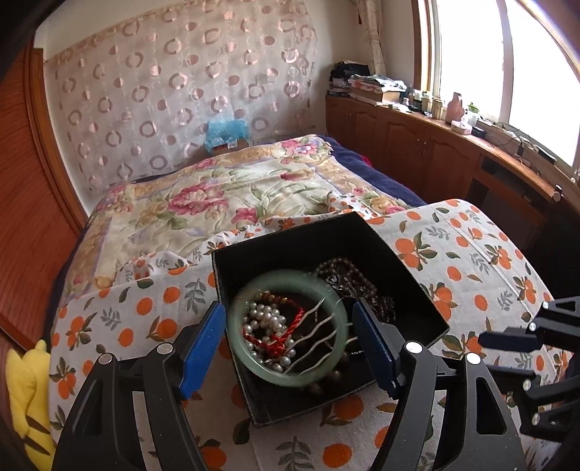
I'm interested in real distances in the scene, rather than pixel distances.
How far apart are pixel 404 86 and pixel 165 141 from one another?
1953 millimetres

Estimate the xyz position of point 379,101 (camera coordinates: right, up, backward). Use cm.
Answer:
(65.3, 106.1, -127.9)

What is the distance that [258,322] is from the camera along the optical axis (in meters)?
0.17

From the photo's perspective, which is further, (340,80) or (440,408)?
(340,80)

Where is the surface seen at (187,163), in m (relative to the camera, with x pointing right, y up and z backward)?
(-0.886, 0.719, -1.690)

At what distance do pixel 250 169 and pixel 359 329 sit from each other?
106.6cm

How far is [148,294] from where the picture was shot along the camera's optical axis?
0.20m

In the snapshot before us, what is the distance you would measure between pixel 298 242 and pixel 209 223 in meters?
0.63

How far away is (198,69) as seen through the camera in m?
1.22

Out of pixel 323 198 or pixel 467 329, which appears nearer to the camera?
pixel 467 329

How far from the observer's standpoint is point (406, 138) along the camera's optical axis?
1195 millimetres

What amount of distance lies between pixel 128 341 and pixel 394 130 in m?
1.66

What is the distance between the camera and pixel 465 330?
0.15m

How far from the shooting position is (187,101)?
4.467 ft

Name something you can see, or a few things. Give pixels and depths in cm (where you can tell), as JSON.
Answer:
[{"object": "wavy hair fork", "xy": [315, 343], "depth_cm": 14.1}, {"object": "green bangle", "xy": [288, 377]}, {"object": "open black box", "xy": [326, 232], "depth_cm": 18.7}, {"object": "red cord", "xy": [298, 317]}, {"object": "yellow plush", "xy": [25, 391]}]

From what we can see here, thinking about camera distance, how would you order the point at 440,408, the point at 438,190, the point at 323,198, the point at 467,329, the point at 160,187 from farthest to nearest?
the point at 438,190, the point at 160,187, the point at 323,198, the point at 467,329, the point at 440,408

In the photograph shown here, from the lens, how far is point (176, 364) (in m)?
0.07

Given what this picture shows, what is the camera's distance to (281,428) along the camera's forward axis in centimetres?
11.8
